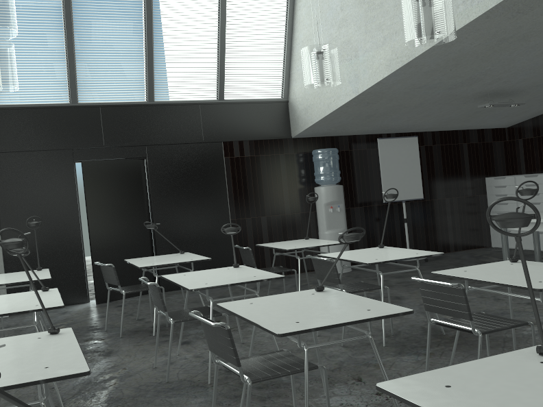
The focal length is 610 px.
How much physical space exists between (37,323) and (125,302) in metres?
3.77

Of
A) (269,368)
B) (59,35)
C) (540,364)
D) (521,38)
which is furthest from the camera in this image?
(59,35)

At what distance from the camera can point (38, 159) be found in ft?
24.7

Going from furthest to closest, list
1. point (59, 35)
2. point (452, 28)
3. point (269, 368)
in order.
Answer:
point (59, 35), point (452, 28), point (269, 368)

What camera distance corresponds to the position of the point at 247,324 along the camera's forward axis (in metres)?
5.82

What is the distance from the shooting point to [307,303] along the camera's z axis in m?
3.25

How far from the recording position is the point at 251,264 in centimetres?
631

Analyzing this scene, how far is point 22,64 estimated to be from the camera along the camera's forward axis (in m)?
7.34

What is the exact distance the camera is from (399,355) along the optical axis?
4418 millimetres

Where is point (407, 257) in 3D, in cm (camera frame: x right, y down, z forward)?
(106, 42, 475)

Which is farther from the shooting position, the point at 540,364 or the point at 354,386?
the point at 354,386

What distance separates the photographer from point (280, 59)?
28.5 feet

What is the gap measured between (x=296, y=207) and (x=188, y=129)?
1.94 m

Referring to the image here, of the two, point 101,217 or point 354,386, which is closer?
point 354,386

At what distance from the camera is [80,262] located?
773cm

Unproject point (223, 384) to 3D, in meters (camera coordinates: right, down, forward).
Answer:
(-0.32, 1.21, 4.08)

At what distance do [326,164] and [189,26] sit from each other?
266 cm

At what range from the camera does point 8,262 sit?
7404mm

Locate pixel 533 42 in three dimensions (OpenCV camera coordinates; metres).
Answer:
(2.62, -1.62, 6.13)

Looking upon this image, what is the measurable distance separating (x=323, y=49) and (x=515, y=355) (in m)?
4.23

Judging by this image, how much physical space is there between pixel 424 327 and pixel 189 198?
4081 mm

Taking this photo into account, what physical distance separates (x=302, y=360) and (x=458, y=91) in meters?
5.49

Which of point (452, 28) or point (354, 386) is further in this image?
point (452, 28)
